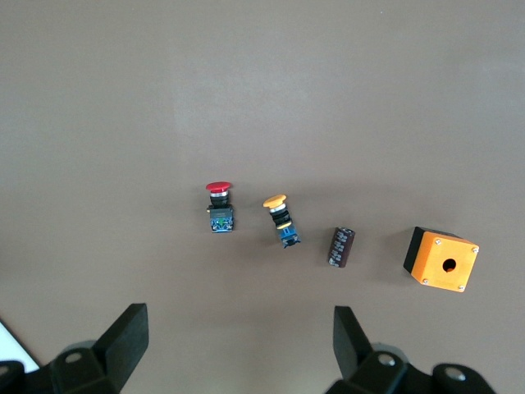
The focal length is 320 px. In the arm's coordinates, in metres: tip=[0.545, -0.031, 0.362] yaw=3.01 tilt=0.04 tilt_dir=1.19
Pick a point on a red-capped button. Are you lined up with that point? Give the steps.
Red-capped button: pixel (217, 186)
Where the gripper would land: (258, 200)
Offset right in the picture ≈ -0.062 m
Offset up in the picture ≈ 0.026 m
Picture right, in the arm's axes = (cos(yaw), sin(yaw)) = (cos(3.01), sin(3.01)) = (-0.991, 0.131)
Picture up, in the arm's axes = (-sin(yaw), cos(yaw)) = (-0.131, -0.991)
Move = offset right × picture right + offset up × picture up = -0.062 × (-0.991, 0.131) + 0.026 × (-0.131, -0.991) = (0.058, -0.034) m
New position = tip + move = (0.545, -0.031) + (0.058, -0.034) = (0.603, -0.065) m
Length of the move = √(0.058² + (-0.034)²) = 0.067 m
Lined up (within 0.02 m)? 0.067 ≥ 0.02, so no
